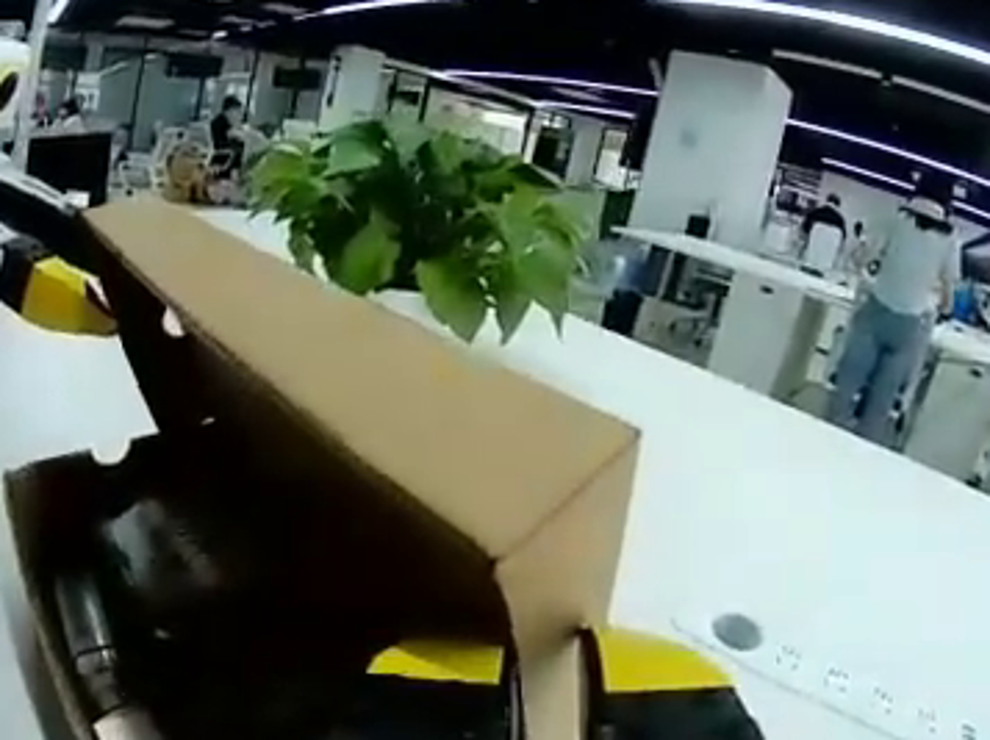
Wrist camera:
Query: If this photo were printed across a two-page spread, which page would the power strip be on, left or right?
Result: right
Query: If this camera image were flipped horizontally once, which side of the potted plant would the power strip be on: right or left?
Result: left
